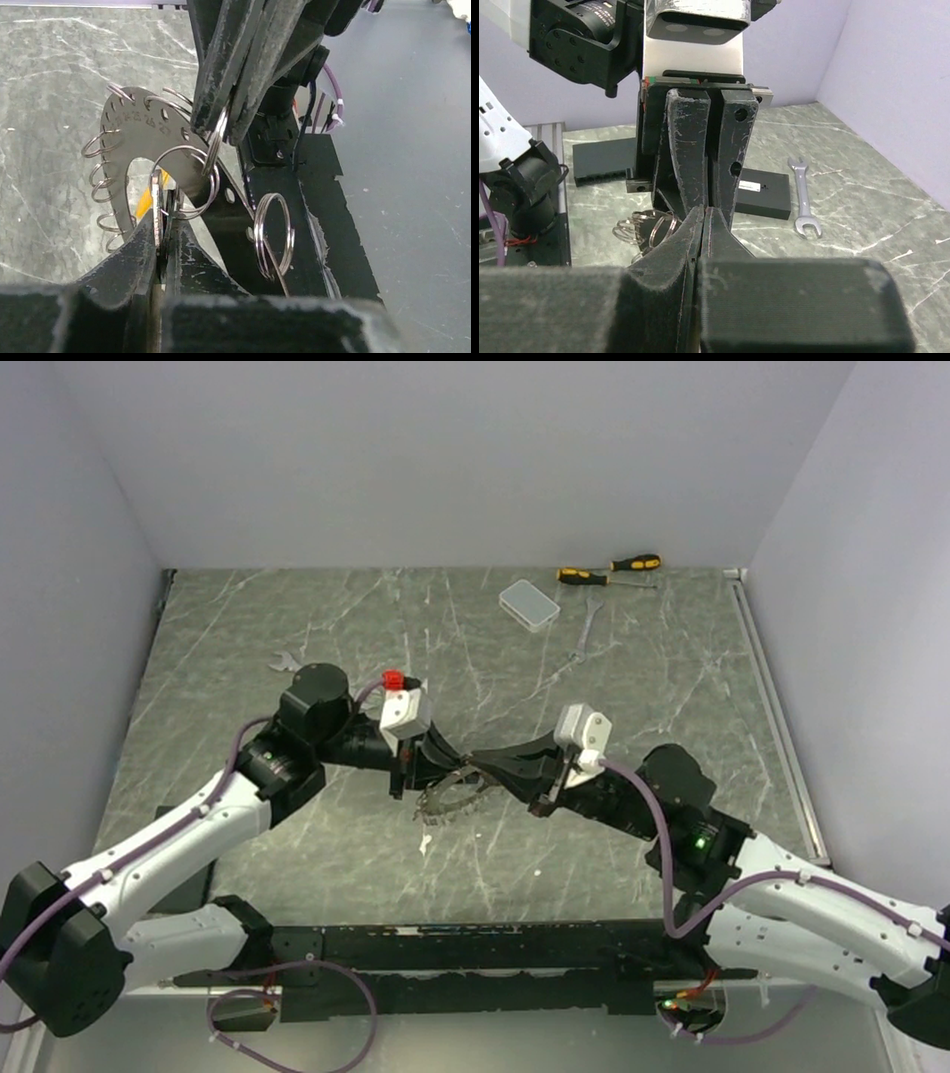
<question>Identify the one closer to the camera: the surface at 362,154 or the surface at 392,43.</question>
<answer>surface at 362,154</answer>
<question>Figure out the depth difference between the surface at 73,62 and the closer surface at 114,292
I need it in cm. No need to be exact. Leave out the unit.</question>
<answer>45</answer>
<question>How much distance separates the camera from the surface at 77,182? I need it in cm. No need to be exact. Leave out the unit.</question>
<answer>42</answer>
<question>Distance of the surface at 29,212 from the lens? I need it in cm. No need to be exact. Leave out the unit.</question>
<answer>39</answer>
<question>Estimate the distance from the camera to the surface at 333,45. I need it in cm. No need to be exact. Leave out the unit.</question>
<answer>65</answer>
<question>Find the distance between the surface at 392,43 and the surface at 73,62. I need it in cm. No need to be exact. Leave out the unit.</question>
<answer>52</answer>
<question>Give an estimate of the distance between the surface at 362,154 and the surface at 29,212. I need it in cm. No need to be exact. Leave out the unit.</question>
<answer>41</answer>
